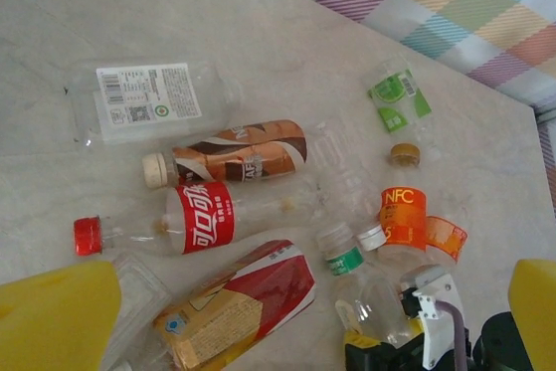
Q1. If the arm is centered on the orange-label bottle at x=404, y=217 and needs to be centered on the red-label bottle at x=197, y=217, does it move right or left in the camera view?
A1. Left

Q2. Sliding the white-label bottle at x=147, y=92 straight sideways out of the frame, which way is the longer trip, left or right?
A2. Right

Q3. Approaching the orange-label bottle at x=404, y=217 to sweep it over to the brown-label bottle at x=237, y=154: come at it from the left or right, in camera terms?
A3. Right

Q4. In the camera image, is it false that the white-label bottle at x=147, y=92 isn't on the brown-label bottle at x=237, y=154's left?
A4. Yes

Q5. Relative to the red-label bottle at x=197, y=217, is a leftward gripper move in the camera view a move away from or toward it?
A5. Toward

